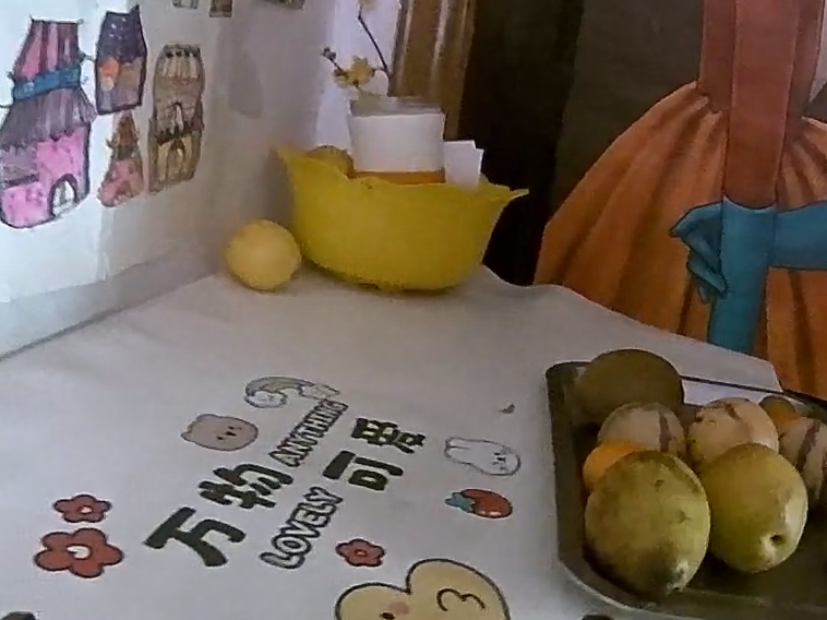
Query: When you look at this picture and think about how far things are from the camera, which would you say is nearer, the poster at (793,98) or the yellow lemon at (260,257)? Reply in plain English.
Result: The yellow lemon is nearer.
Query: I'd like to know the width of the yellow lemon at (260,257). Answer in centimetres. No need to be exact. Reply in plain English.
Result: roughly 6 cm
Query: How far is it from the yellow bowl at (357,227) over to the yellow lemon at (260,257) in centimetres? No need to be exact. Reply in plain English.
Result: 8 cm or so.
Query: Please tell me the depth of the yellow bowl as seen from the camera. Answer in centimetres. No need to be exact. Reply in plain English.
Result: 63 cm, roughly.
